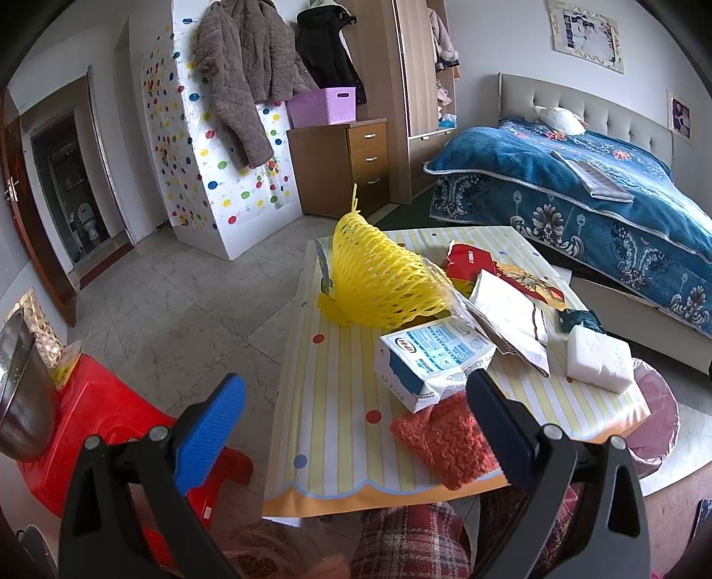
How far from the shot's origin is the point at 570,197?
0.468 metres

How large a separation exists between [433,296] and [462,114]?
2655 mm

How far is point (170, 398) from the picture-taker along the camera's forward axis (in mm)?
764

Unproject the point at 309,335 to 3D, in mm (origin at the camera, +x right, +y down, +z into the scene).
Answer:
(-61, 45, 358)

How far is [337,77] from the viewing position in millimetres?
1237

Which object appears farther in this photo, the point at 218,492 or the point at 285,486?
the point at 218,492

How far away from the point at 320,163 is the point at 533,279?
139.4 centimetres

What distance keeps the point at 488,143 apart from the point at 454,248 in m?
0.364

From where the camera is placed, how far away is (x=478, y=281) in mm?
338

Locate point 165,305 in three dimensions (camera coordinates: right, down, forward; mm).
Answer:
(-994, 22, 1189)

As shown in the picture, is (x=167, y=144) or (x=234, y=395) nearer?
(x=234, y=395)

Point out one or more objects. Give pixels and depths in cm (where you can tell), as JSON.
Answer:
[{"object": "red stool", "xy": [103, 427]}, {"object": "pink-lined trash bin", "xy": [654, 409]}, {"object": "orange-red cloth", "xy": [450, 438], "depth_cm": 20.1}, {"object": "white foam block", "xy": [598, 358]}, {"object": "metal pot", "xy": [22, 392]}, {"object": "blue-white milk carton", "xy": [431, 361], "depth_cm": 23.0}]

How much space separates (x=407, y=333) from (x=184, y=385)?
90.2cm

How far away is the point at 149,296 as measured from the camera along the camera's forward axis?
1275mm

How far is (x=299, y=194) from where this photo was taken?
1.663m

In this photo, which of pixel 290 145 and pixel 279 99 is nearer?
pixel 279 99

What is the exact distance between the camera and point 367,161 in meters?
1.419

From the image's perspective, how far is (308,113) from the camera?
1.274 metres
